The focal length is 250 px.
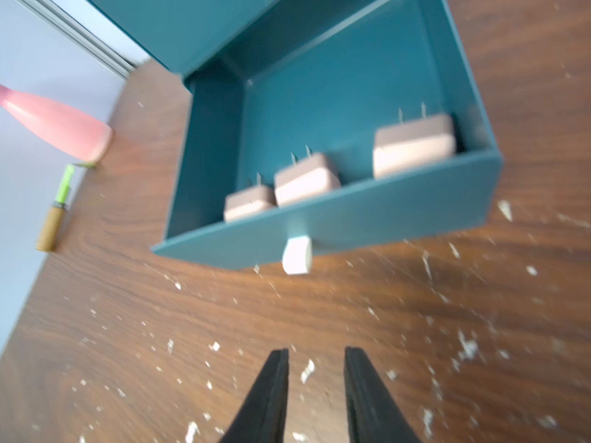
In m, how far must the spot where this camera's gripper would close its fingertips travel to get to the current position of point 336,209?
0.060

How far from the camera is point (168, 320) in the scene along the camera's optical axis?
0.235m

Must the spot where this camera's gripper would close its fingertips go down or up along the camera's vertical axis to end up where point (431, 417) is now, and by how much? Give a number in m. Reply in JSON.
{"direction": "down", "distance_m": 0.033}

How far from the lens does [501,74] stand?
0.467 ft

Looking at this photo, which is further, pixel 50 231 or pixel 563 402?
pixel 50 231

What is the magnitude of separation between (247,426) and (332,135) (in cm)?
17.5

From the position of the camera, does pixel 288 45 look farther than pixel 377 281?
Yes

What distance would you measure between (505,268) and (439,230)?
0.032 m

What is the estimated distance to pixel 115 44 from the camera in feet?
1.992

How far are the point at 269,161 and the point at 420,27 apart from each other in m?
0.146

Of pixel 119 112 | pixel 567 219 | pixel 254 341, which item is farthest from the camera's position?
pixel 119 112

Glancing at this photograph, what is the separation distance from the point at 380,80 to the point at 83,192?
0.574m

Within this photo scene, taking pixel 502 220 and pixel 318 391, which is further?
pixel 318 391

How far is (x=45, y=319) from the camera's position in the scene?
39.1cm

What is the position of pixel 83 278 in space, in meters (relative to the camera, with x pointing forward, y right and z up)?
(0.367, -0.305, -0.077)

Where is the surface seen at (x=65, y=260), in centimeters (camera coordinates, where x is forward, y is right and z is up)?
(43.1, -38.8, -6.1)

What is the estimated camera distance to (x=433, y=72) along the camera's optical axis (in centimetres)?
16.2

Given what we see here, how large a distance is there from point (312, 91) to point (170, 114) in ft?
0.915

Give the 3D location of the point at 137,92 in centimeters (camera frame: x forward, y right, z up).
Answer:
(53.7, -33.4, 25.5)

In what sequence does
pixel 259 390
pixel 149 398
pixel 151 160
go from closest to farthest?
pixel 259 390 → pixel 149 398 → pixel 151 160

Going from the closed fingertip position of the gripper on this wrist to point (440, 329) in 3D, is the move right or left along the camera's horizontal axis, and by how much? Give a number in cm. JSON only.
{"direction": "right", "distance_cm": 6.8}

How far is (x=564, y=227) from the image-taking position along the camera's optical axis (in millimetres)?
108

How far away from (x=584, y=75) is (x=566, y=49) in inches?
0.75

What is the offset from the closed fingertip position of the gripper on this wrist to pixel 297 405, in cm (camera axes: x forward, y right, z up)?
(5.0, -0.2, -5.0)

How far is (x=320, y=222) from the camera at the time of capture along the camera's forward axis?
0.124 metres

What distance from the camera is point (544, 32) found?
0.137m

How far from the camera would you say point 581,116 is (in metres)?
0.117
